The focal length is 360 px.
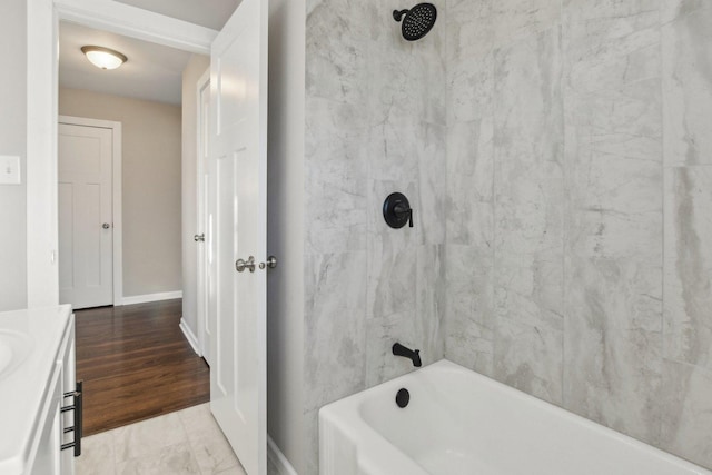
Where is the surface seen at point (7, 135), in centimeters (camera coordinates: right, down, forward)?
(-142, -42, 146)

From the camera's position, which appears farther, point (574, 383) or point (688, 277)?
point (574, 383)

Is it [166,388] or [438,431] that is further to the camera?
[166,388]

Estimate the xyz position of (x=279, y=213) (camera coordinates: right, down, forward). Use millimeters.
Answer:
(-336, -108, 1578)

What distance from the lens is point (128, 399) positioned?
87.7 inches

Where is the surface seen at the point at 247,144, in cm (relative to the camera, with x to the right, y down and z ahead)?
(-46, -40, 153)

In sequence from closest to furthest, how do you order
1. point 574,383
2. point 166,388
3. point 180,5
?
1. point 574,383
2. point 180,5
3. point 166,388

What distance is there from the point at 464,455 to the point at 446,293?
2.36 feet

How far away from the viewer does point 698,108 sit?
3.43 ft

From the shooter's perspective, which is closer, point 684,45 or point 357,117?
point 684,45

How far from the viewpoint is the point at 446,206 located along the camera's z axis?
1.82 m

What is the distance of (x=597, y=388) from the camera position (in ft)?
4.20

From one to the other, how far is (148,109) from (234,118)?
3482mm

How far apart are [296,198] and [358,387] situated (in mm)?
839

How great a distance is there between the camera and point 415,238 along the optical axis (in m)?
1.71

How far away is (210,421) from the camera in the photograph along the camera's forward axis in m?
2.05

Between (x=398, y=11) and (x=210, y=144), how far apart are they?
123cm

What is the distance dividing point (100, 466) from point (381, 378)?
138cm

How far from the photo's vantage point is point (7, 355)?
85 centimetres

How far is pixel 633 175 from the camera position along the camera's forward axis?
1181 mm

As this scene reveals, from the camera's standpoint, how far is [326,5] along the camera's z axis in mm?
1396

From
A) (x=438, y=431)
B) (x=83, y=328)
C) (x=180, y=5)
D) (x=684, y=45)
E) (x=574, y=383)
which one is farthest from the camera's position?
(x=83, y=328)

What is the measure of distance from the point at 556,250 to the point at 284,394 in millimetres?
1283
